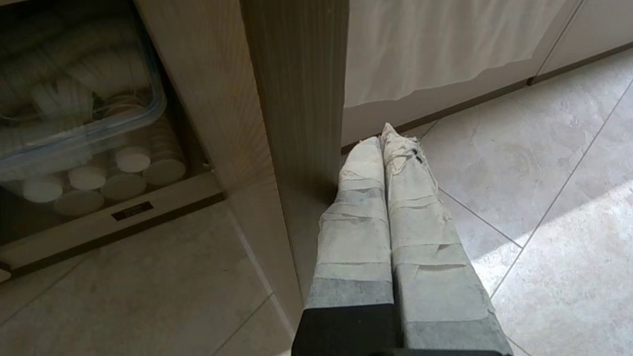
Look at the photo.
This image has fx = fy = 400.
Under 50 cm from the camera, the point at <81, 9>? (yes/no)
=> no
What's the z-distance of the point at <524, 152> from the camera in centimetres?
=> 99 cm
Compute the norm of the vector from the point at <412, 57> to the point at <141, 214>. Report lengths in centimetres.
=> 62 cm
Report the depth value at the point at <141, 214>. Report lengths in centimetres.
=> 84 cm
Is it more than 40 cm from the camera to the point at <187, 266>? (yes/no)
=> yes
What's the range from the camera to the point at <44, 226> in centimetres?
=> 81 cm
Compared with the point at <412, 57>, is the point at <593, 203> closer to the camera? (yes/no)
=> no
